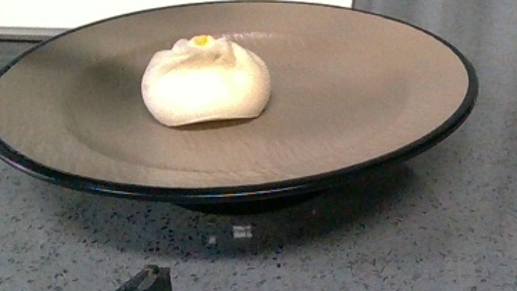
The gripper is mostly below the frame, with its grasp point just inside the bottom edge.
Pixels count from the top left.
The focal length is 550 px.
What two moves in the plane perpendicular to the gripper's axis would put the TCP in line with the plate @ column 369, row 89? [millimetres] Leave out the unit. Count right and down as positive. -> [8, 45]
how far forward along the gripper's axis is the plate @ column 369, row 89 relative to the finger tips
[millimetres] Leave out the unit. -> 197
